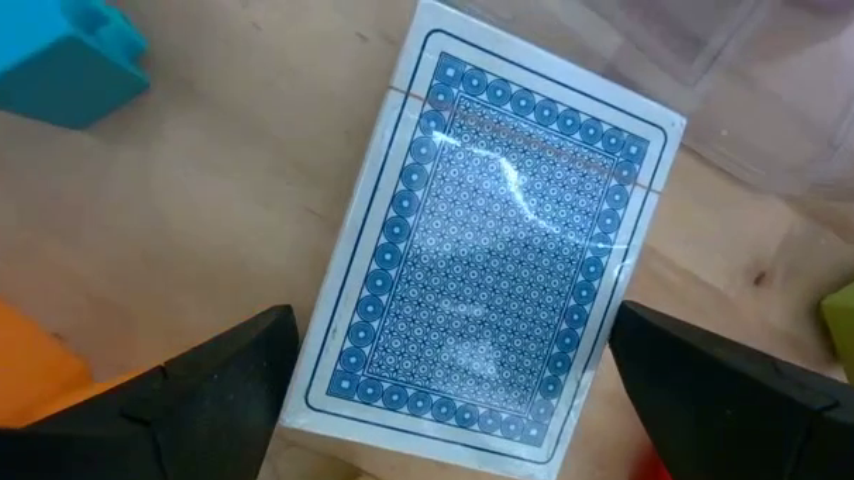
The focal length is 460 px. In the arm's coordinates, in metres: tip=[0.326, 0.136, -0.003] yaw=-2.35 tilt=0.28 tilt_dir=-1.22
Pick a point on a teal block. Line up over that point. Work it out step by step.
Teal block: at (55, 64)
Going straight down, the gripper lands at: (464, 329)
Gap right in the image ≈ -0.075 m
Gap up in the image ≈ 0.054 m
Image right, in the arm's axes = (cos(yaw), sin(yaw)) = (cos(-2.35), sin(-2.35)) = (-0.703, -0.711)
Image up, in the arm's axes = (-sin(yaw), cos(yaw)) = (0.711, -0.703)
Move = gap right × image right + gap up × image up = -0.075 × (-0.703, -0.711) + 0.054 × (0.711, -0.703) = (0.091, 0.015) m
New position = tip + move = (0.326, 0.136) + (0.091, 0.015) = (0.417, 0.151) m
Length of the move = √(0.091² + 0.015²) = 0.092 m
Lined up before the move (within 0.02 m)? 0.092 ≥ 0.02, so no
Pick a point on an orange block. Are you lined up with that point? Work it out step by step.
Orange block: at (11, 368)
Going straight down, the gripper lands at: (464, 329)
Gap right in the image ≈ -0.093 m
Gap up in the image ≈ -0.003 m
Image right, in the arm's axes = (cos(yaw), sin(yaw)) = (cos(-2.35), sin(-2.35)) = (-0.703, -0.711)
Image up, in the arm's axes = (-sin(yaw), cos(yaw)) = (0.711, -0.703)
Move = gap right × image right + gap up × image up = -0.093 × (-0.703, -0.711) + (-0.003) × (0.711, -0.703) = (0.063, 0.068) m
New position = tip + move = (0.326, 0.136) + (0.063, 0.068) = (0.389, 0.204) m
Length of the move = √(0.063² + 0.068²) = 0.093 m
Lined up (within 0.02 m)? 0.093 ≥ 0.02, so no
